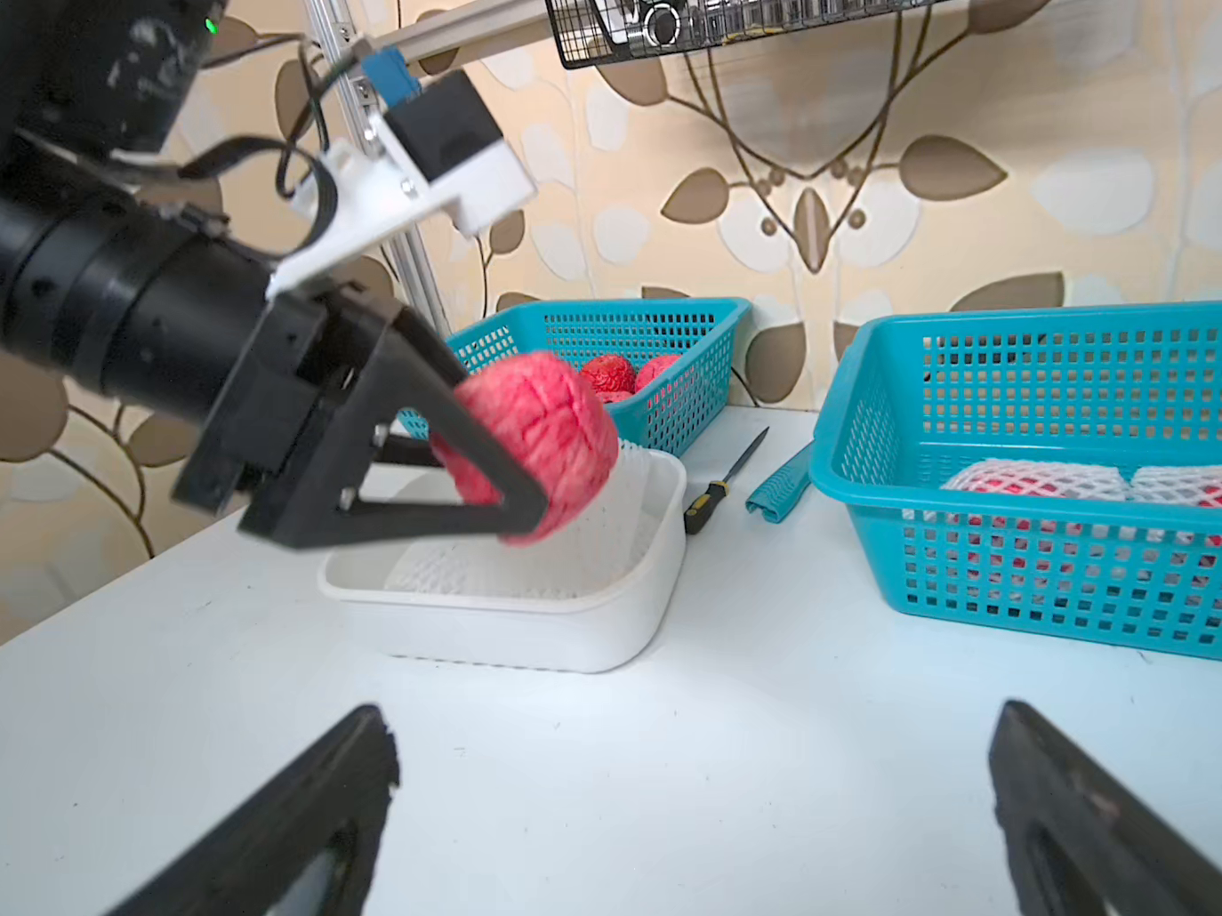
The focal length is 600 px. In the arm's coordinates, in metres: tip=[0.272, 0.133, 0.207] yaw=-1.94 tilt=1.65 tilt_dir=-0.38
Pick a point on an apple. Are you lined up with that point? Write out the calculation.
Apple: pixel (542, 440)
Spot straight below the gripper: below the image
Gap right in the image ≈ -0.064 m
Gap up in the image ≈ 0.157 m
Image right, in the arm's axes = (cos(yaw), sin(yaw)) = (cos(-1.94), sin(-1.94)) = (-0.361, -0.933)
Image up, in the arm's axes = (-sin(yaw), cos(yaw)) = (0.933, -0.361)
Move = gap right × image right + gap up × image up = -0.064 × (-0.361, -0.933) + 0.157 × (0.933, -0.361) = (0.170, 0.003) m
Target = tip + move = (0.272, 0.133) + (0.170, 0.003) = (0.442, 0.136) m
Distance to move = √(0.170² + 0.003²) = 0.170 m
Lined up (within 0.02 m)? 0.170 ≥ 0.02, so no
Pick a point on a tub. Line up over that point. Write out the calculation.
Tub: pixel (517, 631)
Spot straight below the gripper: below the image
Gap right in the image ≈ -0.132 m
Gap up in the image ≈ 0.217 m
Image right, in the arm's axes = (cos(yaw), sin(yaw)) = (cos(-1.94), sin(-1.94)) = (-0.361, -0.933)
Image up, in the arm's axes = (-sin(yaw), cos(yaw)) = (0.933, -0.361)
Move = gap right × image right + gap up × image up = -0.132 × (-0.361, -0.933) + 0.217 × (0.933, -0.361) = (0.250, 0.045) m
Target = tip + move = (0.272, 0.133) + (0.250, 0.045) = (0.522, 0.178) m
Distance to move = √(0.250² + 0.045²) = 0.254 m
Lined up before moving (within 0.02 m)? 0.254 ≥ 0.02, so no
